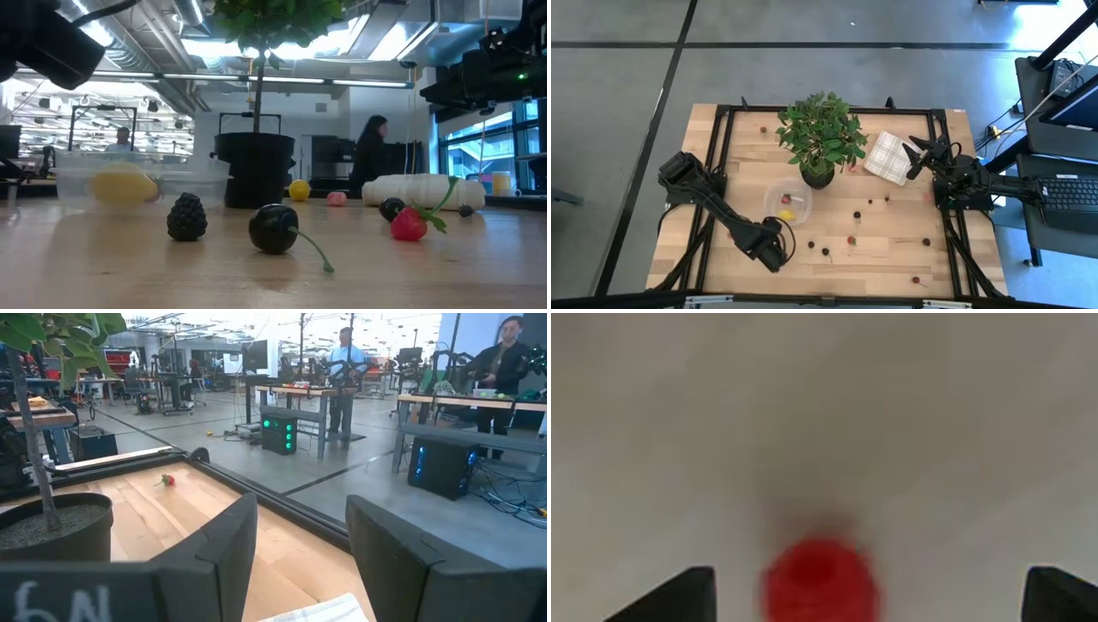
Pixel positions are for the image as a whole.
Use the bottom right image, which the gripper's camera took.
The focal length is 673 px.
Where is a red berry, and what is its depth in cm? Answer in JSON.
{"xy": [819, 602], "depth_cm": 12.0}
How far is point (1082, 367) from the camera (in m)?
0.12
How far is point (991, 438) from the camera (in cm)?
12.7
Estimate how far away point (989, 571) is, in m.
0.14
